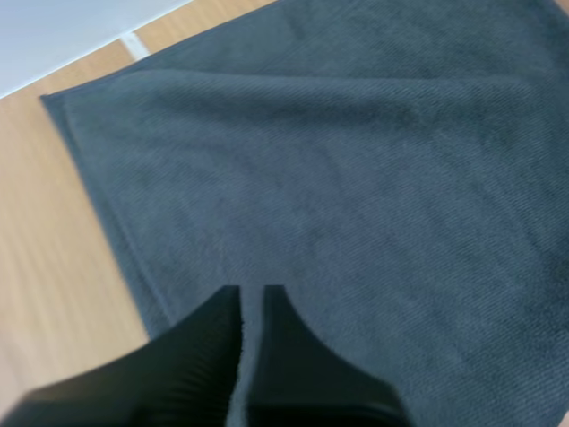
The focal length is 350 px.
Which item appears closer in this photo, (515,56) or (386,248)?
(386,248)

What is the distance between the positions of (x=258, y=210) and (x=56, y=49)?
0.183 meters

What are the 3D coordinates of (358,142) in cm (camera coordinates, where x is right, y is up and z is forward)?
(5.2, 5.0, 24.3)

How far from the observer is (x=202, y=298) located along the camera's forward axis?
0.222 meters

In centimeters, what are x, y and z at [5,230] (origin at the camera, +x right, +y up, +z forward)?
(-18.4, -1.1, 23.2)

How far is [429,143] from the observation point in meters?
0.243

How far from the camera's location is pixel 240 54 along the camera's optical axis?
0.258 meters

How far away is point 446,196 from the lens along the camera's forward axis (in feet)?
0.771

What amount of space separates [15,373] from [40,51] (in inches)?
8.30

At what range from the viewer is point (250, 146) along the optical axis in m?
0.242

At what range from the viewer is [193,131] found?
0.798ft

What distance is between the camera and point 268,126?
245 mm

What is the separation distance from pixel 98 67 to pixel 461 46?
0.897 feet

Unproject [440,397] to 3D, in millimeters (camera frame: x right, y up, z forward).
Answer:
(95, -113, 212)

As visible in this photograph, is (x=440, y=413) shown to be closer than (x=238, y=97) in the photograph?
Yes

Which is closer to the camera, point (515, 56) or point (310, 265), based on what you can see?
point (310, 265)

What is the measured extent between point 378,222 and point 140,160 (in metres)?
0.166

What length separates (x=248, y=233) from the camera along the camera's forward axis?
0.230 m

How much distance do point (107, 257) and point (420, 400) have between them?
216mm

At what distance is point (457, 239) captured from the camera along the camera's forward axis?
22.9cm

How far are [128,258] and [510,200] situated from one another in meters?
0.258
